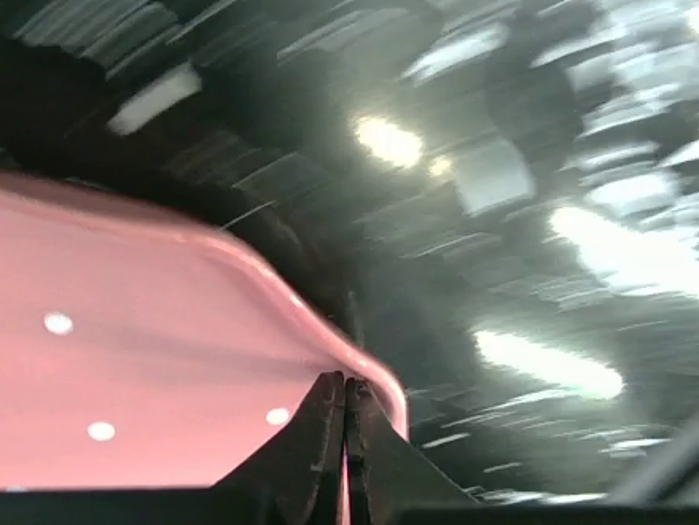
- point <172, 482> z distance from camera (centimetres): 17
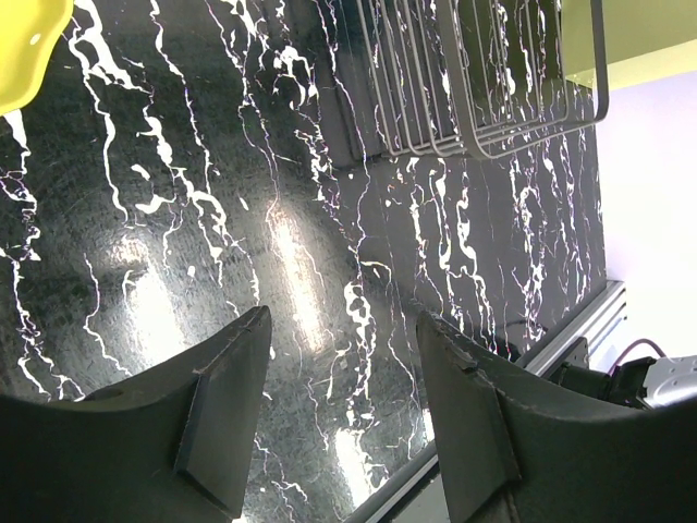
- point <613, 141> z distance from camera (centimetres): 74
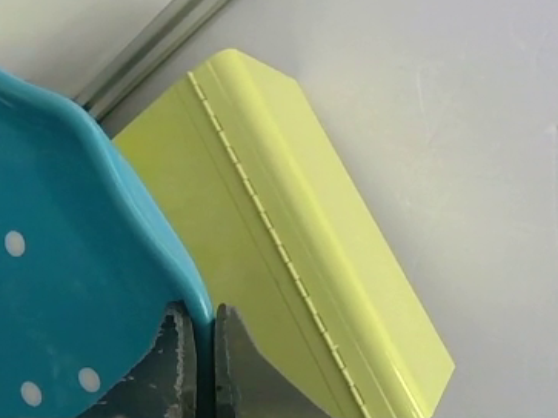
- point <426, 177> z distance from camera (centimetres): 52
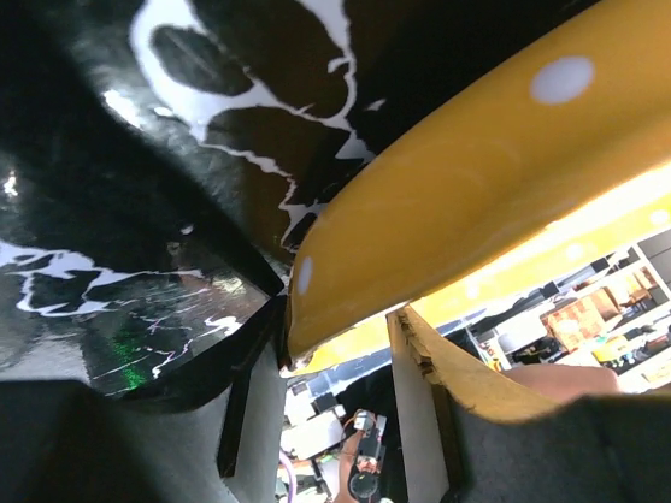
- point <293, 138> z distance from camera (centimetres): 8
